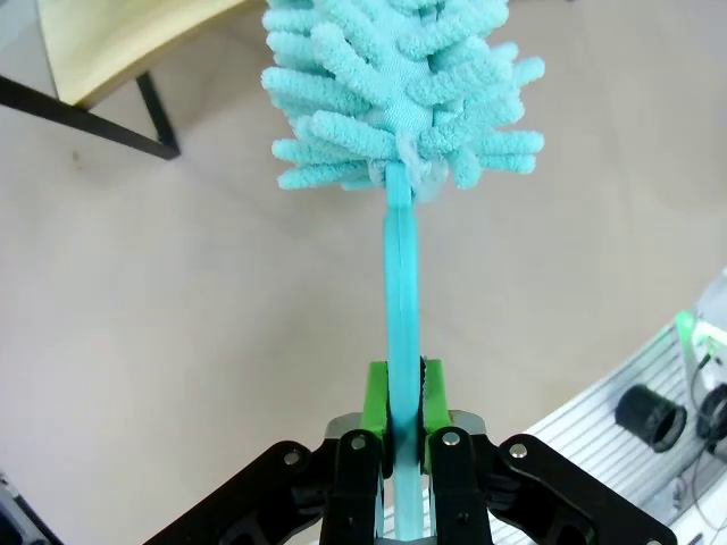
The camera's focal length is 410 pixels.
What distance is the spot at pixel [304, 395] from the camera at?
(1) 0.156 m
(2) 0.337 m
2
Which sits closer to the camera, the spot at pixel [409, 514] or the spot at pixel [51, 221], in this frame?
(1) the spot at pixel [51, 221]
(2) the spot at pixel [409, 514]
2
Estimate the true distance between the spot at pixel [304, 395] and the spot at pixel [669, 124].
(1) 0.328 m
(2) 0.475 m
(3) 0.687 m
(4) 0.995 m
2
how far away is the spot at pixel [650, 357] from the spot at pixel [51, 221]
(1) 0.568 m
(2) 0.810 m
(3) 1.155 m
2
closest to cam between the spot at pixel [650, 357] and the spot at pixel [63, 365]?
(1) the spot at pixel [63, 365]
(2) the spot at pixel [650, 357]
1
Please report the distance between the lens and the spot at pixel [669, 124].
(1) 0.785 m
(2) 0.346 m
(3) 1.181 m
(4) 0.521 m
2
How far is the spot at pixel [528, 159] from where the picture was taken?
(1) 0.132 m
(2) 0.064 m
1
